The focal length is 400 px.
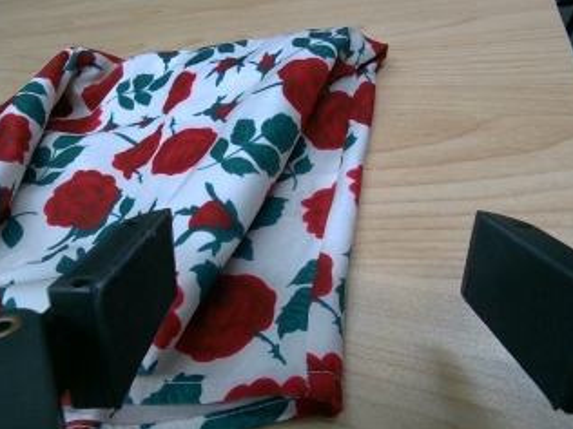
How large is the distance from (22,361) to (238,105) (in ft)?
0.451

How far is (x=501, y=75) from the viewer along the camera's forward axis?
0.191 meters

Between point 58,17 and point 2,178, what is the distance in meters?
0.309

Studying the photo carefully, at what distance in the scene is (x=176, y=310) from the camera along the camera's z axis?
10.1 cm

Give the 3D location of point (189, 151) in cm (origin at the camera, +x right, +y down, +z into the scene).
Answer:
(-4.1, -2.7, 16.5)

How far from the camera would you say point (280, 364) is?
0.114 metres

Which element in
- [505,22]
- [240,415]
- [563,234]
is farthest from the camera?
[505,22]

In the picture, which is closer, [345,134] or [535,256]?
[535,256]

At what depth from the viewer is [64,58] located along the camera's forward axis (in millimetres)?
229

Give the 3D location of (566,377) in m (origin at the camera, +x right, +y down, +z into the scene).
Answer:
(0.047, 0.027, 0.066)

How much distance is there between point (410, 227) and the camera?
143 mm

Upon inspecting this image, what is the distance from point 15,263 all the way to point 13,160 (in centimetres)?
4.7

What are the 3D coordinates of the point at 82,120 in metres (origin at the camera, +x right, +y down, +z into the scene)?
(-0.121, -0.056, 0.230)

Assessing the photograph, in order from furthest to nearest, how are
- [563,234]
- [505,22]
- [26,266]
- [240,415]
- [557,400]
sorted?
[505,22] → [26,266] → [563,234] → [240,415] → [557,400]

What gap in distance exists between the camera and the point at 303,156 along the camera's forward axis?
16.7 centimetres

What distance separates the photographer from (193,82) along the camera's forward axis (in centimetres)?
19.9

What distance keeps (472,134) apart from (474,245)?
94 millimetres

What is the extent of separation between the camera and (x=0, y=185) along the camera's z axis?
0.166 metres

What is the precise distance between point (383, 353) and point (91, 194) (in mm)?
138

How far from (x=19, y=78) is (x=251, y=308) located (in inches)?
11.90

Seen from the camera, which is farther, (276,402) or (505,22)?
(505,22)

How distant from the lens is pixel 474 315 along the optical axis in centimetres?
11.8

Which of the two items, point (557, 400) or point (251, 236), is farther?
point (251, 236)
